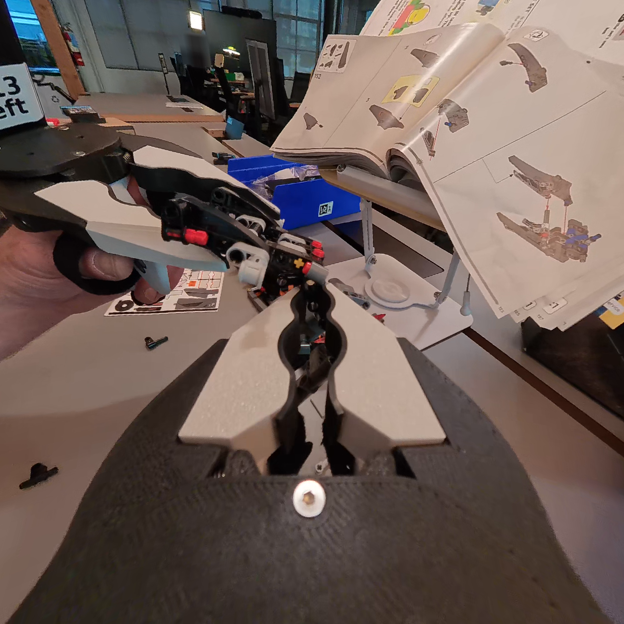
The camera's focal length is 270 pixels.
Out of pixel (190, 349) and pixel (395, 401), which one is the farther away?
pixel (190, 349)
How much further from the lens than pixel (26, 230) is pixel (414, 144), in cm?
about 10.6 centimeters
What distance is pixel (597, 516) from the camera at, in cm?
about 23.3 centimeters
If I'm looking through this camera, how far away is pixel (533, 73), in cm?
about 24.8 centimeters
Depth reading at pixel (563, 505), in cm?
about 23.8 centimeters
